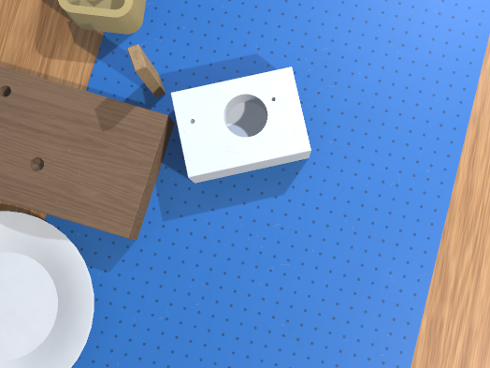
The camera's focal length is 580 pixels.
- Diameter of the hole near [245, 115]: 0.04 meters
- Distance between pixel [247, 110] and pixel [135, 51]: 0.13 meters
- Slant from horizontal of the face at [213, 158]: 0°
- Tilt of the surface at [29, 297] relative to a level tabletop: 0°
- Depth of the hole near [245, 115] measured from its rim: 0.03 meters
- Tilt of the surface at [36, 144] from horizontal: 0°
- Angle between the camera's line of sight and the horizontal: 82°
